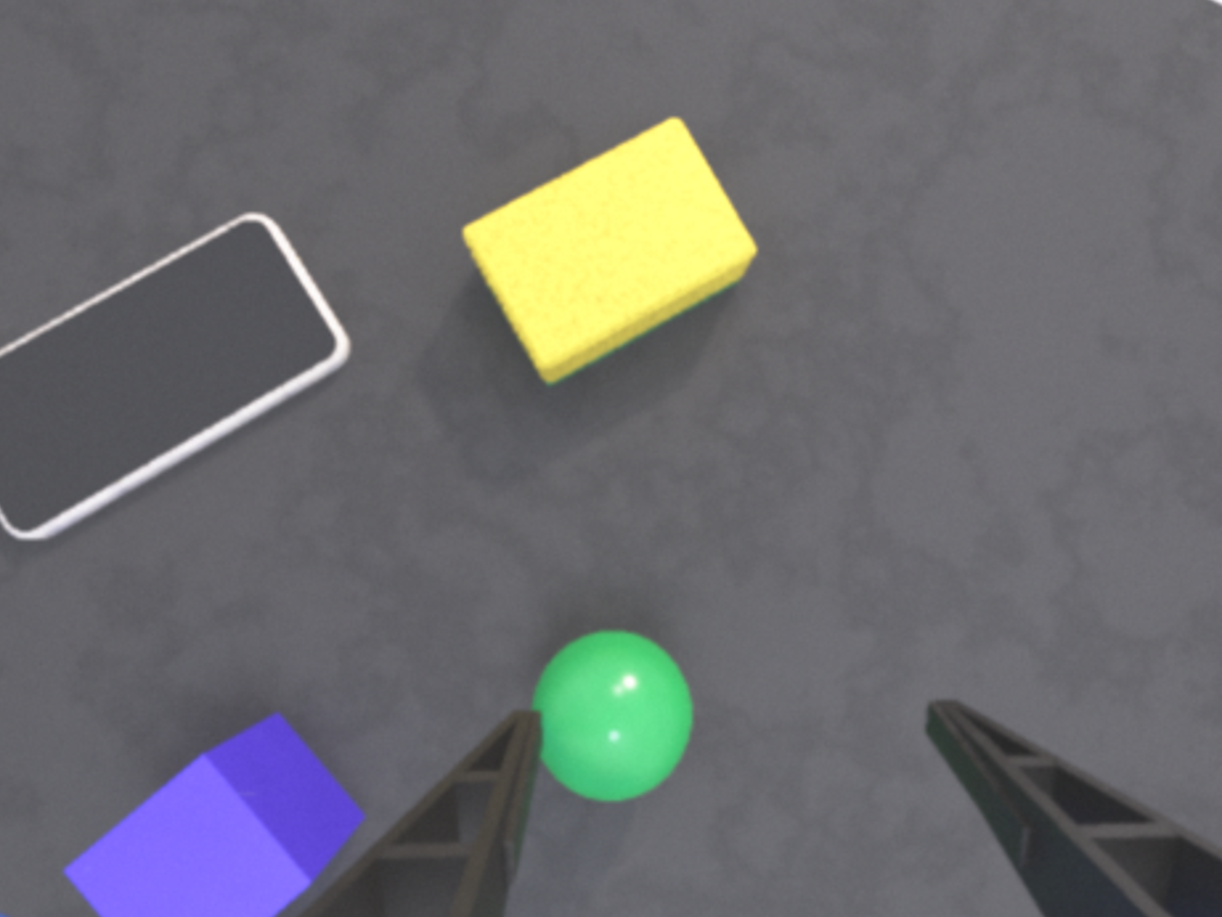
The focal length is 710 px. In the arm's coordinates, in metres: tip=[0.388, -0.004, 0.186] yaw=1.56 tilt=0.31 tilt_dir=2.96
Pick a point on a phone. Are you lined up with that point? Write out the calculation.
Phone: at (144, 377)
Spot straight below the gripper: (663, 624)
Error right in the picture ≈ -0.196 m
Error up in the picture ≈ 0.099 m
Picture right, in the arm's axes = (cos(yaw), sin(yaw)) = (cos(1.56), sin(1.56)) = (0.011, 1.000)
Picture up, in the arm's axes = (-sin(yaw), cos(yaw)) = (-1.000, 0.011)
Move = error right × picture right + error up × picture up = -0.196 × (0.011, 1.000) + 0.099 × (-1.000, 0.011) = (-0.101, -0.195) m
Target = tip + move = (0.388, -0.004) + (-0.101, -0.195) = (0.287, -0.199) m
Distance to move = √((-0.101)² + (-0.195)²) = 0.220 m
Lined up (within 0.02 m)? 0.220 ≥ 0.02, so no
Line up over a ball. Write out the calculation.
Ball: at (613, 716)
Spot straight below the gripper: (663, 624)
Error right in the picture ≈ -0.022 m
Error up in the picture ≈ -0.021 m
Picture right, in the arm's axes = (cos(yaw), sin(yaw)) = (cos(1.56), sin(1.56)) = (0.011, 1.000)
Picture up, in the arm's axes = (-sin(yaw), cos(yaw)) = (-1.000, 0.011)
Move = error right × picture right + error up × picture up = -0.022 × (0.011, 1.000) + (-0.021) × (-1.000, 0.011) = (0.021, -0.022) m
Target = tip + move = (0.388, -0.004) + (0.021, -0.022) = (0.409, -0.026) m
Distance to move = √(0.021² + (-0.022)²) = 0.030 m
Lined up before the move (within 0.02 m)? 0.030 ≥ 0.02, so no
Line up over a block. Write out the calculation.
Block: at (218, 852)
Spot straight below the gripper: (663, 624)
Error right in the picture ≈ -0.143 m
Error up in the picture ≈ -0.059 m
Picture right, in the arm's axes = (cos(yaw), sin(yaw)) = (cos(1.56), sin(1.56)) = (0.011, 1.000)
Picture up, in the arm's axes = (-sin(yaw), cos(yaw)) = (-1.000, 0.011)
Move = error right × picture right + error up × picture up = -0.143 × (0.011, 1.000) + (-0.059) × (-1.000, 0.011) = (0.057, -0.144) m
Target = tip + move = (0.388, -0.004) + (0.057, -0.144) = (0.445, -0.148) m
Distance to move = √(0.057² + (-0.144)²) = 0.155 m
Lined up before the move (within 0.02 m)? 0.155 ≥ 0.02, so no
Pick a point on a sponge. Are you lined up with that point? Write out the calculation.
Sponge: at (611, 250)
Spot straight below the gripper: (663, 624)
Error right in the picture ≈ -0.020 m
Error up in the picture ≈ 0.140 m
Picture right, in the arm's axes = (cos(yaw), sin(yaw)) = (cos(1.56), sin(1.56)) = (0.011, 1.000)
Picture up, in the arm's axes = (-sin(yaw), cos(yaw)) = (-1.000, 0.011)
Move = error right × picture right + error up × picture up = -0.020 × (0.011, 1.000) + 0.140 × (-1.000, 0.011) = (-0.140, -0.018) m
Target = tip + move = (0.388, -0.004) + (-0.140, -0.018) = (0.248, -0.022) m
Distance to move = √((-0.140)² + (-0.018)²) = 0.141 m
Lined up (within 0.02 m)? 0.141 ≥ 0.02, so no
